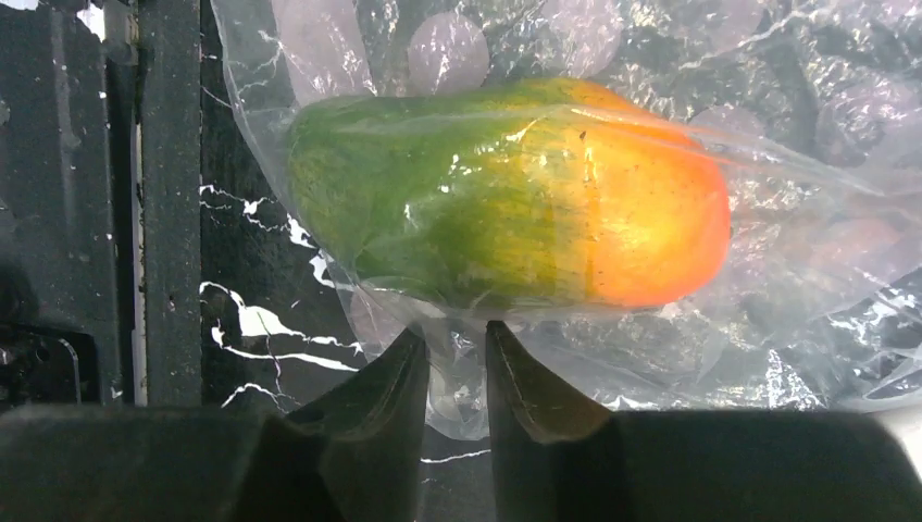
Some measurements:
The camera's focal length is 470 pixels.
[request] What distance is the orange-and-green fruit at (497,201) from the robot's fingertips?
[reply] Estimated at 2.1 inches.
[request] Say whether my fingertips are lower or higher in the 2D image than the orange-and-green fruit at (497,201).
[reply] In the 2D image, the fingertips appear lower than the orange-and-green fruit at (497,201).
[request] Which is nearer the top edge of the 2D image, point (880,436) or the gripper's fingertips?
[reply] The gripper's fingertips are closer to the top edge than point (880,436).
